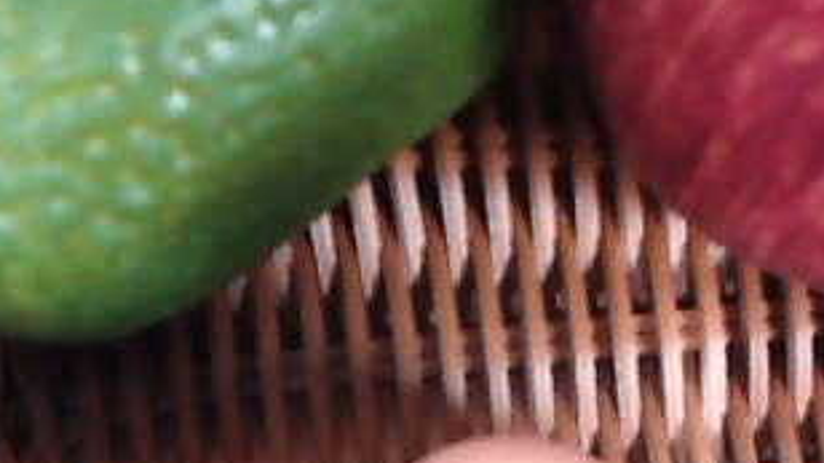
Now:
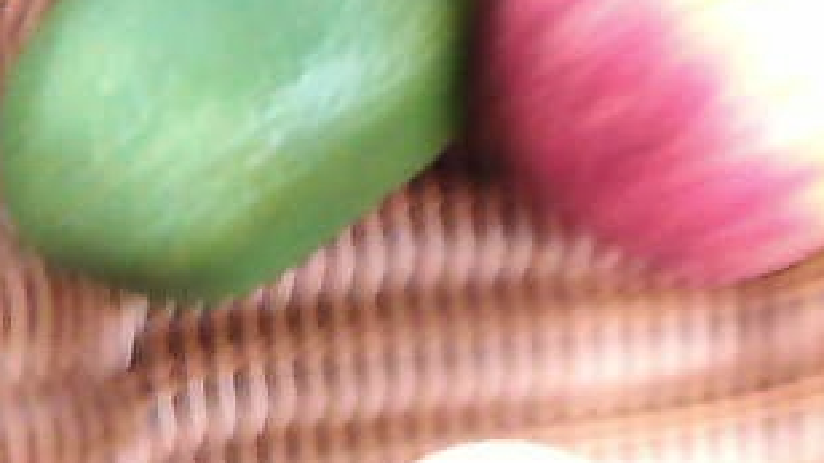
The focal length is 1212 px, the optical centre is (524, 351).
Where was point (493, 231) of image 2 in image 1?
[545, 203]
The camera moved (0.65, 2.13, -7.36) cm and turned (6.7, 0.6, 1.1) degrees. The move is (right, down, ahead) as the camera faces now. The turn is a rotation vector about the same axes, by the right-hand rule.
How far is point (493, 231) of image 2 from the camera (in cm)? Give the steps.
Same point in image 1: (545, 203)
Lens distortion: small
Without the rotation = (545, 203) rotated by (-6.7, -0.6, -1.1) degrees = (531, 345)
Parallax in y = 345 − 231 = 114 px
Pixels from centre = 345 − 351 = -6 px
Depth = (focal length × move down − pixels from centre × move ahead) ÷ parallax = (1212 × 2.13 − (-6) × (-7.36)) ÷ 114 = (2581.56 − 44.16) ÷ 114 = 2537.4 ÷ 114 = 22.3 cm
